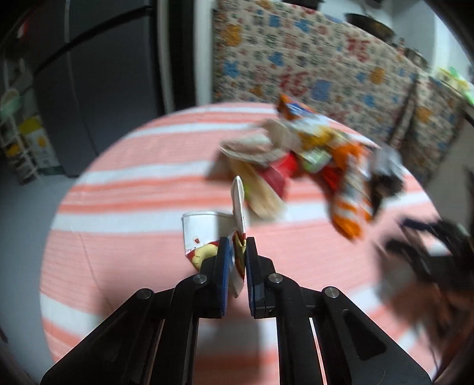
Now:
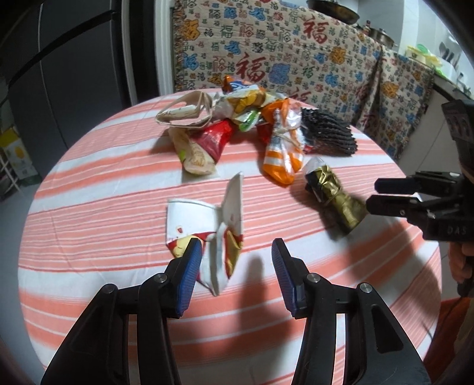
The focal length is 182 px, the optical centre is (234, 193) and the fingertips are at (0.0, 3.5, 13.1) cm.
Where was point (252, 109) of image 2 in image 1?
[321, 148]
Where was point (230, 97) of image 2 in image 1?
[302, 131]
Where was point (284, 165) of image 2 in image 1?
[357, 221]
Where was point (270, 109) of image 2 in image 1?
[342, 153]
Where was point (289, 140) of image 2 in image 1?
[361, 191]
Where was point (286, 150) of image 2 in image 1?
[358, 202]
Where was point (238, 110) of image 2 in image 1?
[307, 147]
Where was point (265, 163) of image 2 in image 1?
[337, 213]
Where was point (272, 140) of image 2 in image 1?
[344, 188]
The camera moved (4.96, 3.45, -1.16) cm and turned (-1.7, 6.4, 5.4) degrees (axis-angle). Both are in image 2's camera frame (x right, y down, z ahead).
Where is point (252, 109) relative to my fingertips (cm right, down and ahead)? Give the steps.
Match in image 1: (321, 148)
Lens distortion: too large to triangulate
Estimated depth ≈ 20.6 cm
Right of the camera ≈ 2.3 cm
Down from the camera ≈ -10.3 cm
Offset = (right, down, depth) - fingertips = (2.3, -10.3, 20.6) - (0.0, 3.5, 13.1) = (2.3, -13.8, 7.5) cm
Between the fingers? no
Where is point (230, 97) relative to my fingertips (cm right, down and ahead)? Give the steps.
Match in image 1: (302, 131)
Lens distortion: too large to triangulate
Estimated depth ≈ 20.1 cm
Right of the camera ≈ -0.4 cm
Down from the camera ≈ -11.8 cm
Offset = (right, down, depth) - fingertips = (-0.4, -11.8, 20.1) - (0.0, 3.5, 13.1) = (-0.4, -15.3, 7.0) cm
Between the fingers? no
